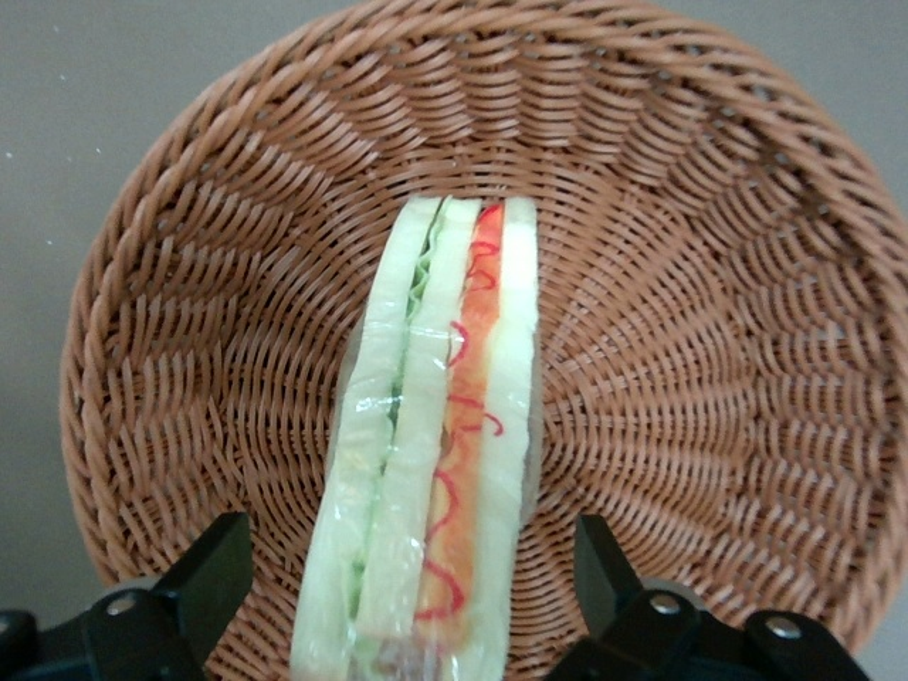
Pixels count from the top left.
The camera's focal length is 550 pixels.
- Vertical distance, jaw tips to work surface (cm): 7.7
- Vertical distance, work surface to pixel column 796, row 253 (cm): 3.9
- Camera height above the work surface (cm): 22.9
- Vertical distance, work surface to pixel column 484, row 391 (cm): 8.7
